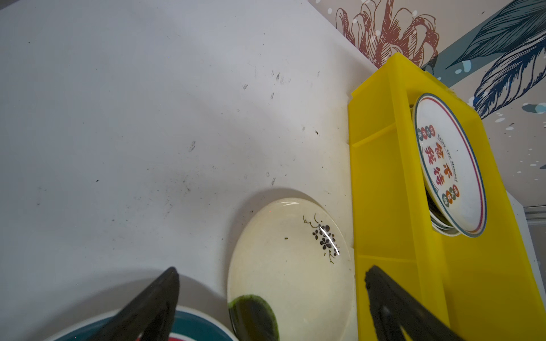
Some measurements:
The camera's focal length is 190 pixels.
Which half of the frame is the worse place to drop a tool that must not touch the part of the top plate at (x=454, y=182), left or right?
right

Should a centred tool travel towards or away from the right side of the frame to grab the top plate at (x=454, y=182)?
towards

